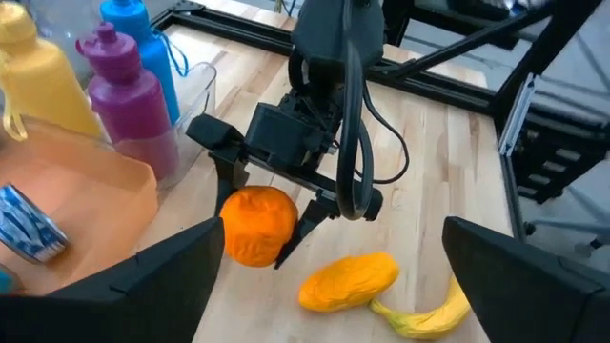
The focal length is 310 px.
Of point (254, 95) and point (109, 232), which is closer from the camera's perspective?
point (109, 232)

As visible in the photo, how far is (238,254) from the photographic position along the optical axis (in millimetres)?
272

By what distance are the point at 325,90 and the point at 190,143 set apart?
23.2cm

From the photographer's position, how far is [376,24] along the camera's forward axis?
0.712 feet

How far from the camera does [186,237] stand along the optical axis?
8.5 cm

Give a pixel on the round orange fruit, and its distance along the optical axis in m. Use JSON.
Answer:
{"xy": [255, 225], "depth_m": 0.262}

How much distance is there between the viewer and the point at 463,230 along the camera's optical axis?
0.314 feet

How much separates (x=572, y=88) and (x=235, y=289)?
3.194 m

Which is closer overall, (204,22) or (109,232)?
(109,232)

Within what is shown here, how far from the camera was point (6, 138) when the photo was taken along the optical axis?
0.403m

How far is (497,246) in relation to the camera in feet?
0.268

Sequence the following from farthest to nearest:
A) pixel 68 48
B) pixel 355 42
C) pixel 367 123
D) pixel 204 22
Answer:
pixel 204 22
pixel 367 123
pixel 68 48
pixel 355 42

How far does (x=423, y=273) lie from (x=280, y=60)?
1.622ft

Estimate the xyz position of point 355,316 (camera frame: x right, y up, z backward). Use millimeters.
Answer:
(54, -162, -349)

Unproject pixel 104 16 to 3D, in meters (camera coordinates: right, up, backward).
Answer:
(-0.224, 0.174, -0.337)

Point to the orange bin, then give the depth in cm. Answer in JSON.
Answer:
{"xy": [90, 191], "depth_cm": 39.7}

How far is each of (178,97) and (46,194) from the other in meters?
0.214

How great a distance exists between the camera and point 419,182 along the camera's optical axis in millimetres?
492

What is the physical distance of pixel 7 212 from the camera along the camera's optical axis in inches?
11.09
